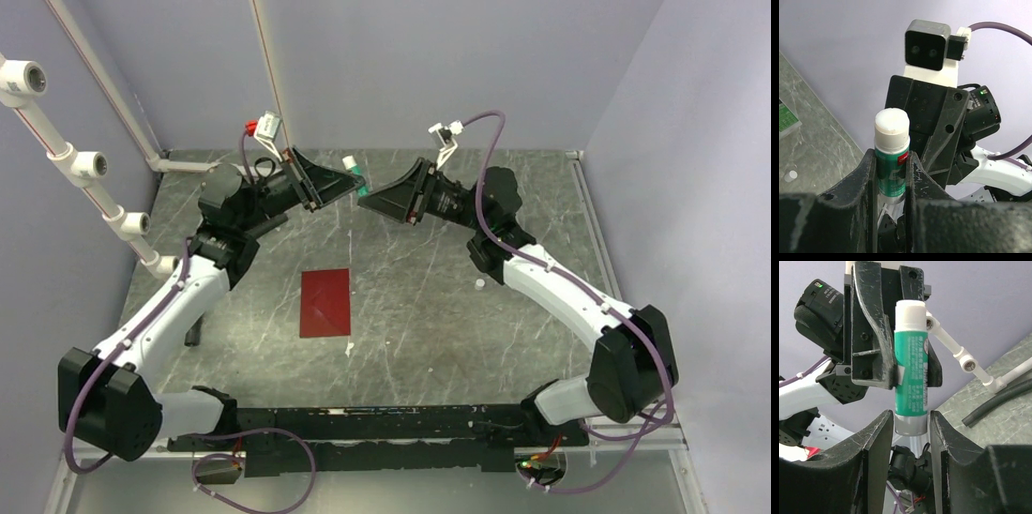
1. What's the range from the camera to the glue stick at [910, 375]?
12.7 cm
